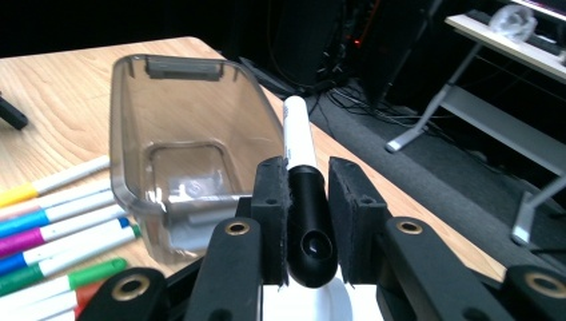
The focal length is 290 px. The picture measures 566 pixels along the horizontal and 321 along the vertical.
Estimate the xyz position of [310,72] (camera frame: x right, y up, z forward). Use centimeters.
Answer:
(16.9, 53.5, 177.3)

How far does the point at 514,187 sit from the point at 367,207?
2237mm

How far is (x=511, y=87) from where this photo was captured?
163.5 centimetres

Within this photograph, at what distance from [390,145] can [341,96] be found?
0.54 meters

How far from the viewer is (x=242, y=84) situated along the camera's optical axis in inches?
15.43

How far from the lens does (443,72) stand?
1892mm

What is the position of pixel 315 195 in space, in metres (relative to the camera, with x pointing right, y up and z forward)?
(0.012, -0.012, 0.103)

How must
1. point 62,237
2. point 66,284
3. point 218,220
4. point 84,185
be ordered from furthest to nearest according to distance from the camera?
point 84,185 → point 62,237 → point 66,284 → point 218,220

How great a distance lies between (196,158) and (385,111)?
6.110ft

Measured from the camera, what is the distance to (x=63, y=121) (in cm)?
41.0

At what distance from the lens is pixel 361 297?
1.097 feet

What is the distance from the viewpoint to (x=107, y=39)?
4.665 feet

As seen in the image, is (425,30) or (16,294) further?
(425,30)

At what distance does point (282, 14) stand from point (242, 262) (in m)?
1.75

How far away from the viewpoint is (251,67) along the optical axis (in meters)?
1.82

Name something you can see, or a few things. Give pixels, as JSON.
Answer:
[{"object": "clear grey bin", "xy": [194, 150]}]

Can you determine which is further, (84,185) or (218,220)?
(84,185)

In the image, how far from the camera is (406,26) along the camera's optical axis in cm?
167.1
